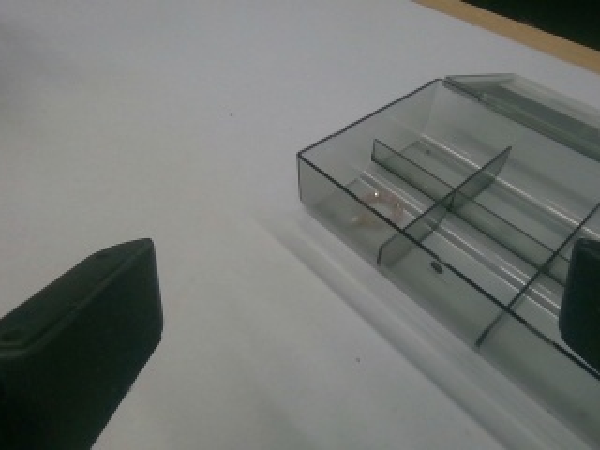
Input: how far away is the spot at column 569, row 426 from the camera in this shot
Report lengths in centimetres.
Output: Looks like 16.1cm.
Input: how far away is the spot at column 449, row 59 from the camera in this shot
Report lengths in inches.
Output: The camera is 14.6in from the spot at column 449, row 59.
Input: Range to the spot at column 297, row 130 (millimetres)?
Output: Somewhere near 300mm.
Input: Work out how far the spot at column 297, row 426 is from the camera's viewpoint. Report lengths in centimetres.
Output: Its depth is about 16.6cm.
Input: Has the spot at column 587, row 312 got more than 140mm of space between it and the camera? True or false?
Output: false
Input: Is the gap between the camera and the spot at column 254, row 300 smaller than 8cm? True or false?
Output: false
